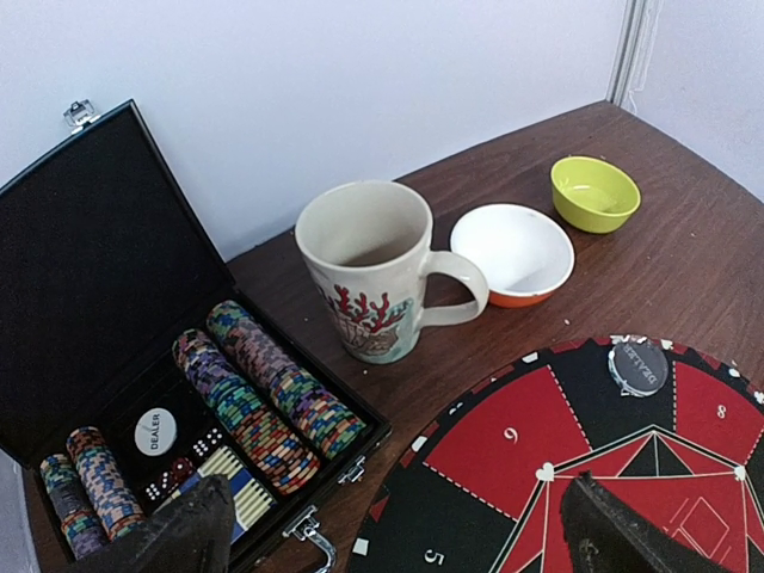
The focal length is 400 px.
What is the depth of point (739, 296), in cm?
37.1
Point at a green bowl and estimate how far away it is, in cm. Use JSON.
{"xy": [595, 196], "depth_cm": 46.1}
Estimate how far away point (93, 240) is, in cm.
27.7
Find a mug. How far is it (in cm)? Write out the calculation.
Location: (364, 233)
Edges: (346, 185), (422, 327)
Apparent span = sqrt((422 - 346)^2 + (327 - 185)^2) = 161 px
Actual span: about 12.7 cm
Depth = focal length * actual span / apparent span = 400 * 12.7 / 161 = 31.6 cm
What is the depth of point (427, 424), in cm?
31.8
